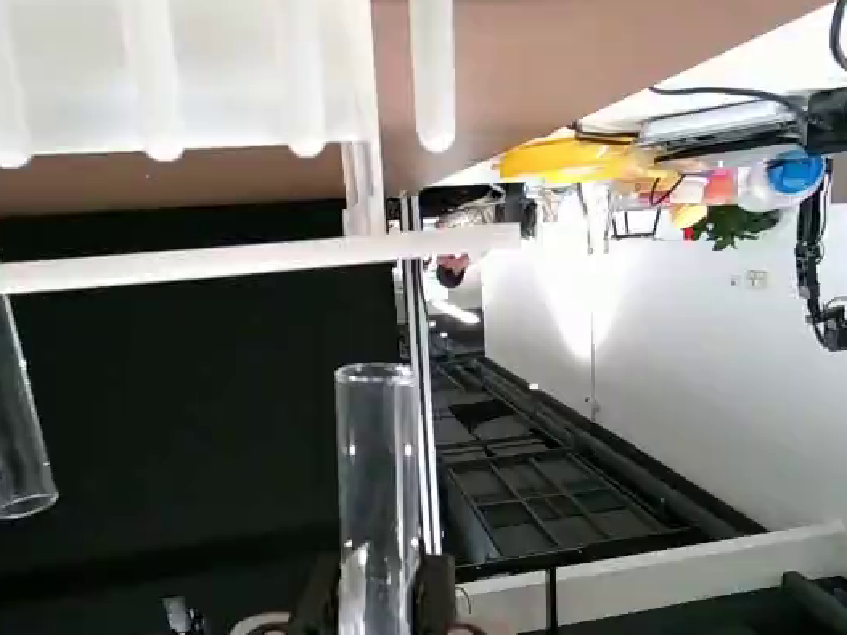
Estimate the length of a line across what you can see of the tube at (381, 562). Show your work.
Physical size: about 1.7 cm
Endpoints: (341, 563), (417, 562)
Size in pixels = sqrt((417 - 341)^2 + (563 - 562)^2) = 76 px
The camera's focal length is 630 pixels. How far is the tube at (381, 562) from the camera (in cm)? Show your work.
Distance from the camera = focal length * physical size / size in pixels = 630 * 1.7 / 76 = 14.1 cm
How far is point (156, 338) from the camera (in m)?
1.303
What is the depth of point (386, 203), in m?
1.355
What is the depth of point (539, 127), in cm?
57.2
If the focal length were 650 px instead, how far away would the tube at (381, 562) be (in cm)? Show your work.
Distance from the camera = focal length * physical size / size in pixels = 650 * 1.7 / 76 = 14.5 cm
